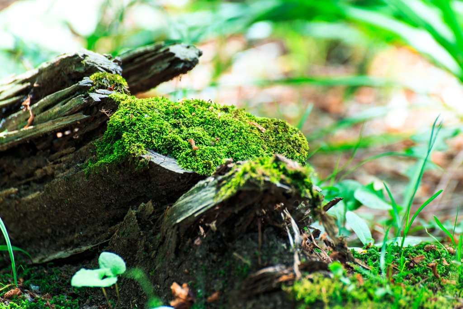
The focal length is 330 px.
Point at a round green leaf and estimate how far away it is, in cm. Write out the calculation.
Location: (92, 278)
Endpoints: (71, 279), (116, 277)
Apparent size = sqrt((116 - 71)**2 + (279 - 277)**2) = 45 px
Physical size ~ 3.6 cm
Depth = focal length * physical size / apparent size = 330 * 3.6 / 45 = 26.4 cm
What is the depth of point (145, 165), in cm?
31.6
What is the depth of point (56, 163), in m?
0.382
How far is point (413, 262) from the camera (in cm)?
32.9
